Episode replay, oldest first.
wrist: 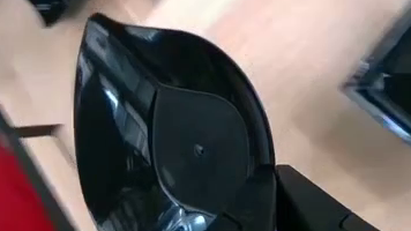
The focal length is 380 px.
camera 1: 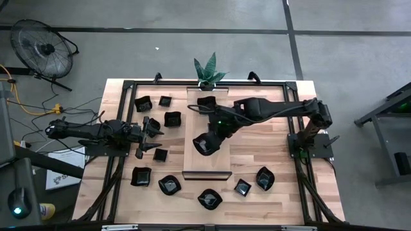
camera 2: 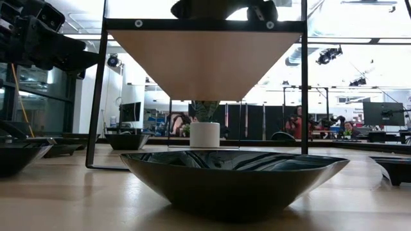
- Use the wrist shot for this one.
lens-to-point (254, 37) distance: 193 mm
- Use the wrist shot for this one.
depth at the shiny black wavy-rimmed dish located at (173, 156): 138 mm
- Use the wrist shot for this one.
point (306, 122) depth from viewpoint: 182 mm
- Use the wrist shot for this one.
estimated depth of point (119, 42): 146 mm
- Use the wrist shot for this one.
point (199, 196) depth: 134 mm
